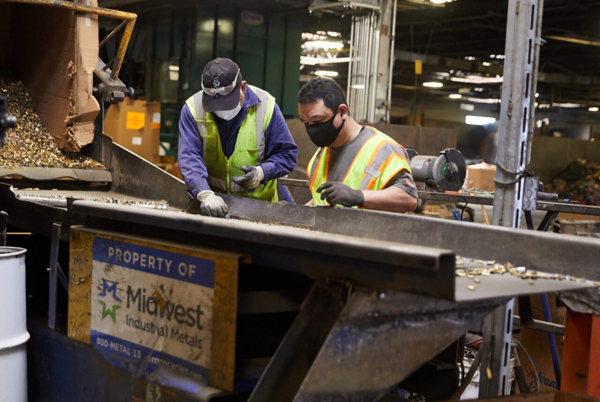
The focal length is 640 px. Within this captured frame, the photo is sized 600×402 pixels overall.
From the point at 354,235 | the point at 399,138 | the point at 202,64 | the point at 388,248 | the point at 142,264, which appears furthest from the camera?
the point at 202,64

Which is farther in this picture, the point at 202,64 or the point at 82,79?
the point at 202,64

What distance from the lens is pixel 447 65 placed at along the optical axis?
15.4m

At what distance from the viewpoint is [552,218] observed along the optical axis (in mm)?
3658

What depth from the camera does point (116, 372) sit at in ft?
7.75

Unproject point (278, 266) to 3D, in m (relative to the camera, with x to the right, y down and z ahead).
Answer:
(-0.06, 0.19, 1.83)

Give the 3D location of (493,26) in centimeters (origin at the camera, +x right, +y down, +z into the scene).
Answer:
(368, -330, 1220)

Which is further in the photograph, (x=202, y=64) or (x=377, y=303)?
(x=202, y=64)

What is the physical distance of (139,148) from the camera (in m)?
9.47

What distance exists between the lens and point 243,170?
3.41 metres

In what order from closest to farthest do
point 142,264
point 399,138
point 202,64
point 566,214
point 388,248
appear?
point 388,248 → point 142,264 → point 566,214 → point 399,138 → point 202,64

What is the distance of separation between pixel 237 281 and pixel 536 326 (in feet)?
4.98

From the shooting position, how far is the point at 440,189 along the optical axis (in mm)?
3854

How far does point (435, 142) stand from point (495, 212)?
625 centimetres

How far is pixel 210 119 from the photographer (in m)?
3.51

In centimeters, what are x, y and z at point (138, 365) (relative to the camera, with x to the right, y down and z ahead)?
(-55, 56, 220)

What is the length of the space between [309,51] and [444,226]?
1293 cm

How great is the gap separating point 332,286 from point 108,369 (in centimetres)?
114

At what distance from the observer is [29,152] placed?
4.16 metres

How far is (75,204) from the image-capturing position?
2363mm

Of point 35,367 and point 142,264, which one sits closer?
point 142,264

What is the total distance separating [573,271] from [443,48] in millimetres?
14611

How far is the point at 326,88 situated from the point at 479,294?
1.52 meters
